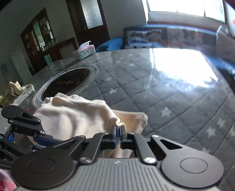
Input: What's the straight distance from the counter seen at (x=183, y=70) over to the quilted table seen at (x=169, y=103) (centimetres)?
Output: Approximately 17.4 cm
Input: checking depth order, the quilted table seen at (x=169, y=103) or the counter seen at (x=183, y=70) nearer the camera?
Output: The quilted table
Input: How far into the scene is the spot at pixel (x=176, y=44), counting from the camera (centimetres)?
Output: Approximately 135.7 cm
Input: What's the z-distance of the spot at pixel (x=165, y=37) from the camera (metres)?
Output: Approximately 1.403 m
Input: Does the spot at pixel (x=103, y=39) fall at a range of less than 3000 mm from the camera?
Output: Yes
